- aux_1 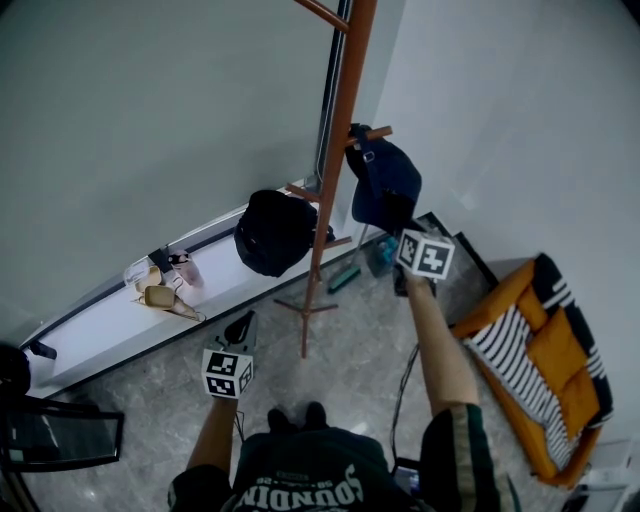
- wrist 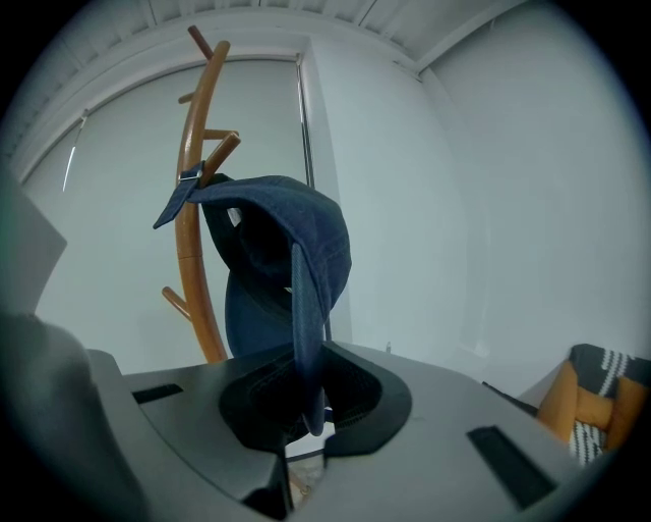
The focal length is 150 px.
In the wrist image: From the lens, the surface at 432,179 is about 66.3 cm away.
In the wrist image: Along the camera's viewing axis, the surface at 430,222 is 66.4 cm out.
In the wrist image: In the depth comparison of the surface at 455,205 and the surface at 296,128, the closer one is the surface at 296,128.
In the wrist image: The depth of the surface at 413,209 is 61.8 cm.
